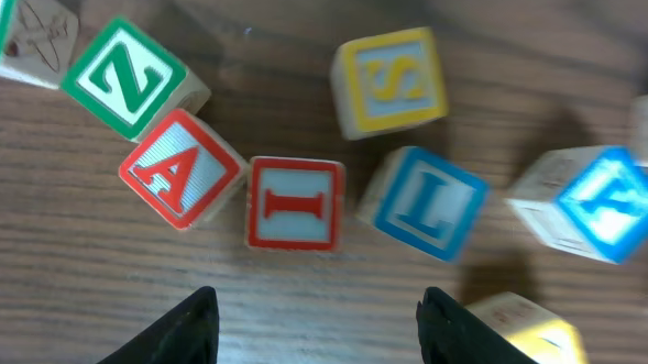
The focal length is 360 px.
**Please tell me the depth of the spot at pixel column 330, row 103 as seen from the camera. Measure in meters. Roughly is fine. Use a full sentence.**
The spot at pixel column 330, row 103 is at a depth of 0.15 m.

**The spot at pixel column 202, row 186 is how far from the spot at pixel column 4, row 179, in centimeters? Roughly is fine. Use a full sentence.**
As the crow flies, the spot at pixel column 4, row 179 to the spot at pixel column 202, row 186 is 9 cm.

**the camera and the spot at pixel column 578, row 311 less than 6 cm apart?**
no

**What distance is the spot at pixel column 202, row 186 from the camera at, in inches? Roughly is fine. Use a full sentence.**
The spot at pixel column 202, row 186 sits 4 in from the camera.

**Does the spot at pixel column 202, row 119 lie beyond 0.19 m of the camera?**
no

